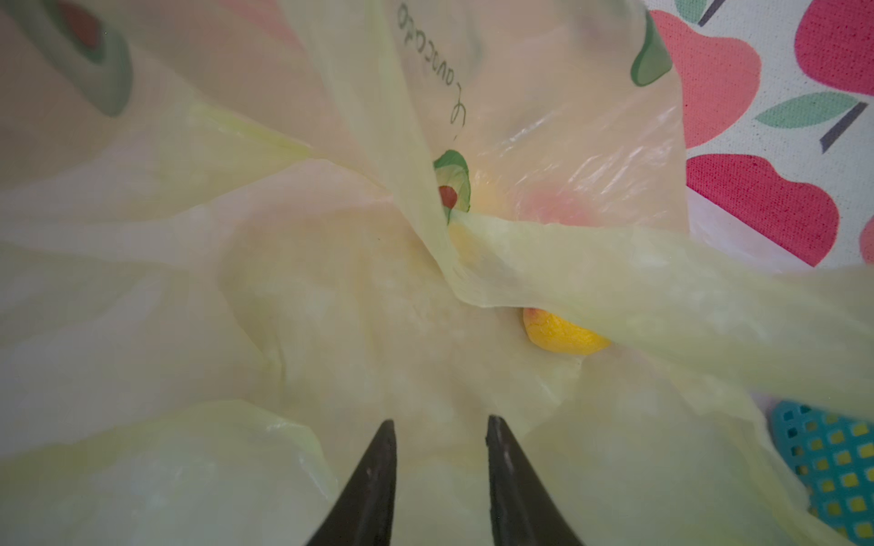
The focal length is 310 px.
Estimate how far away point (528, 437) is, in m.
0.193
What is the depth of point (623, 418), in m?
0.210
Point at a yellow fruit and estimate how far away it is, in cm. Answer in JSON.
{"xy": [553, 334], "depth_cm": 20.7}
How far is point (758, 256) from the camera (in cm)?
35.3
